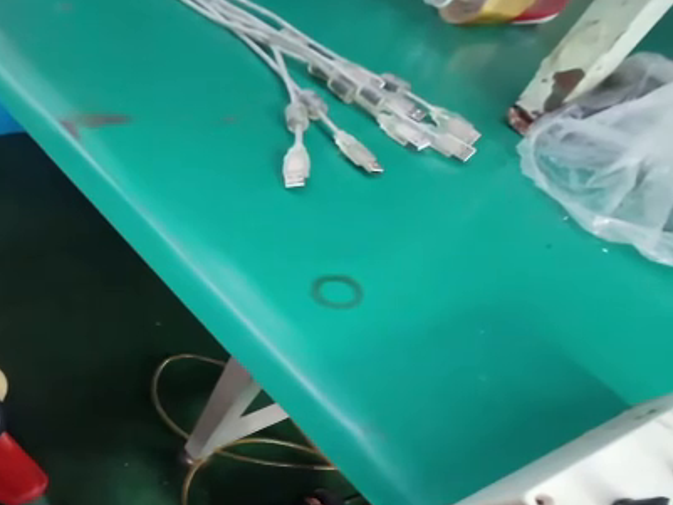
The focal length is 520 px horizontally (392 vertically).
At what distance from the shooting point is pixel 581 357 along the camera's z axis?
0.320m

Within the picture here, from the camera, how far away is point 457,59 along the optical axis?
0.719 metres

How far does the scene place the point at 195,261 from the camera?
0.297 meters

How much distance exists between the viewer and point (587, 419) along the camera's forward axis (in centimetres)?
27.6

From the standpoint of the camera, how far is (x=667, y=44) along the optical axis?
0.980 meters

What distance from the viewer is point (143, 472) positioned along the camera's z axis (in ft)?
2.755

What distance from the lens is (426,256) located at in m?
0.357
